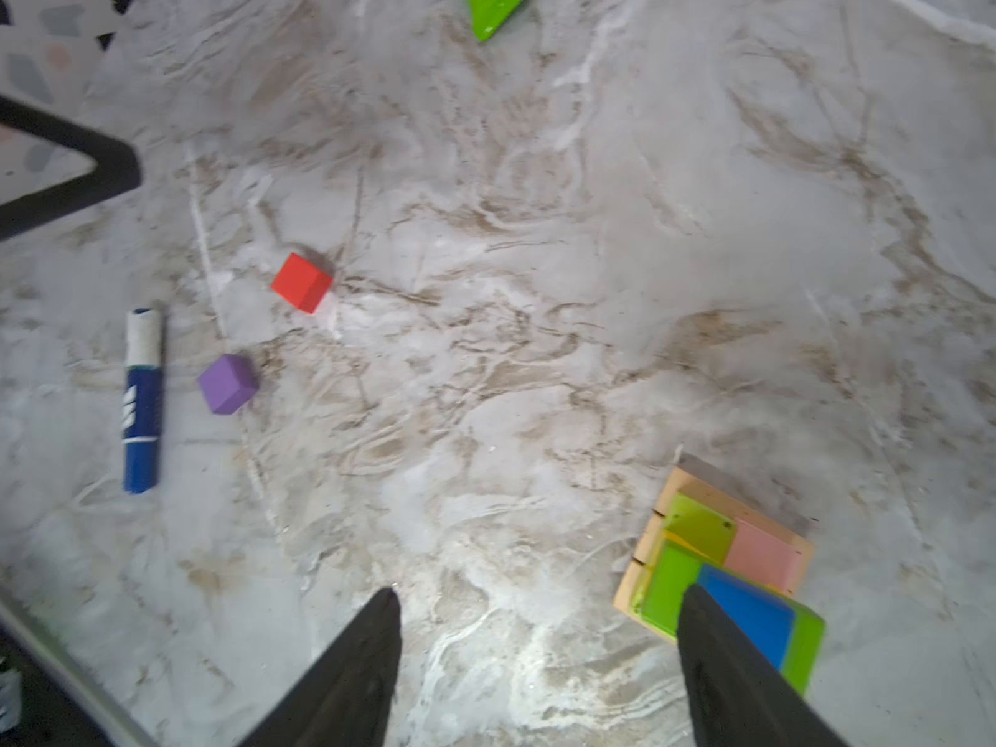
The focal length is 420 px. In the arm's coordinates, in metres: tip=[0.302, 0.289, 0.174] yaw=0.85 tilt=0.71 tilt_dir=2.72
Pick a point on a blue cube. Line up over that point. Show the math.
Blue cube: at (747, 610)
Spot straight below the gripper: (602, 519)
Gap right in the picture ≈ 0.058 m
Gap up in the picture ≈ -0.017 m
Picture right, in the arm's axes = (cos(yaw), sin(yaw)) = (cos(0.85), sin(0.85)) = (0.660, 0.751)
Picture up, in the arm's axes = (-sin(yaw), cos(yaw)) = (-0.751, 0.660)
Move = gap right × picture right + gap up × picture up = 0.058 × (0.660, 0.751) + (-0.017) × (-0.751, 0.660) = (0.051, 0.032) m
New position = tip + move = (0.302, 0.289) + (0.051, 0.032) = (0.353, 0.321) m
Length of the move = √(0.051² + 0.032²) = 0.060 m
Lined up to begin with (within 0.02 m)? 0.060 ≥ 0.02, so no
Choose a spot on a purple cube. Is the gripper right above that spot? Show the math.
Purple cube: at (228, 383)
Spot straight below the gripper: (602, 519)
Gap right in the picture ≈ -0.256 m
Gap up in the picture ≈ 0.081 m
Picture right, in the arm's axes = (cos(yaw), sin(yaw)) = (cos(0.85), sin(0.85)) = (0.660, 0.751)
Picture up, in the arm's axes = (-sin(yaw), cos(yaw)) = (-0.751, 0.660)
Move = gap right × picture right + gap up × picture up = -0.256 × (0.660, 0.751) + 0.081 × (-0.751, 0.660) = (-0.230, -0.139) m
New position = tip + move = (0.302, 0.289) + (-0.230, -0.139) = (0.072, 0.150) m
Length of the move = √((-0.230)² + (-0.139)²) = 0.269 m
Lined up (within 0.02 m)? 0.269 ≥ 0.02, so no
